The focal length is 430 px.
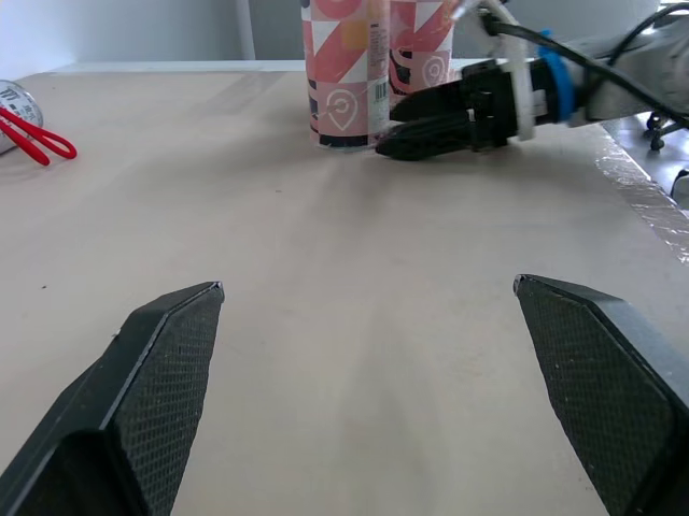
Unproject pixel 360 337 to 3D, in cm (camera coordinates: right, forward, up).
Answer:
(0.6, 17.3, -3.3)

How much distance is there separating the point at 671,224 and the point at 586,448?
218 mm

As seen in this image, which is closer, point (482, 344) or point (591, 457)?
point (591, 457)

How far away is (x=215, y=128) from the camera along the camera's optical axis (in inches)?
15.95

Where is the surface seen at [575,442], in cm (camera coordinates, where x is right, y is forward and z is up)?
(4.2, 7.7, -3.4)

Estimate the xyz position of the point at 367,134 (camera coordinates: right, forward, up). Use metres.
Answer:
(0.018, 0.347, 0.101)

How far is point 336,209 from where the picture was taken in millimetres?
264

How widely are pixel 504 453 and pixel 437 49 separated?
377 mm

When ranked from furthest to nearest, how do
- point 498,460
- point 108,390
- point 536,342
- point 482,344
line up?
1. point 482,344
2. point 498,460
3. point 536,342
4. point 108,390

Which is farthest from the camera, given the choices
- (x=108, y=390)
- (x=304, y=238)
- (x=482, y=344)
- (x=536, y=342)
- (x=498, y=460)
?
(x=304, y=238)

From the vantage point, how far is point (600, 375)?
0.232 ft

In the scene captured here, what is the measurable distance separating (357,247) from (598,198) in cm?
15.6

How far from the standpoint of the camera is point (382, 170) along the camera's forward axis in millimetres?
308

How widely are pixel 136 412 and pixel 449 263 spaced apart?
0.564 feet

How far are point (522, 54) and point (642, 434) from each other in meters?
0.287

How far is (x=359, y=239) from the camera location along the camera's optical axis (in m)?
0.234

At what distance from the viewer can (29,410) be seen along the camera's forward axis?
0.149 metres

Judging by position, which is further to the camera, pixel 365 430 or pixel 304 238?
pixel 304 238

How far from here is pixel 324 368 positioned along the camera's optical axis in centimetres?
16.1

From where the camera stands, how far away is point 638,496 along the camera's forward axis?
61 mm

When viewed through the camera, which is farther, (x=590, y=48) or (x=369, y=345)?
(x=590, y=48)

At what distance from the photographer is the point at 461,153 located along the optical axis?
328 millimetres

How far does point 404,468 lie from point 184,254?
16.0cm
